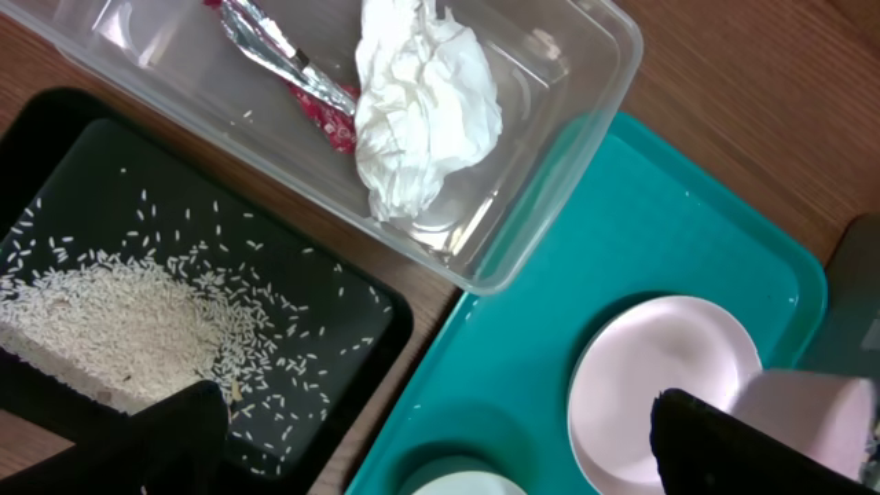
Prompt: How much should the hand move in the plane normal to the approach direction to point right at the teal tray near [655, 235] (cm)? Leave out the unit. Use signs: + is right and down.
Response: +18, +9

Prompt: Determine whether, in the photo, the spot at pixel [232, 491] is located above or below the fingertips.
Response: Below

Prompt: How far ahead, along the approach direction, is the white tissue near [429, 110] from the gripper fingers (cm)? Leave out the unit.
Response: 23

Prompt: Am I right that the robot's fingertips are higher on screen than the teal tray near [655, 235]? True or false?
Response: False

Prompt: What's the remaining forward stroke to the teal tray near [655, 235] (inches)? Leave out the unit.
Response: 11

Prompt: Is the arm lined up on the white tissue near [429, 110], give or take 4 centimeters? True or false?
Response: True

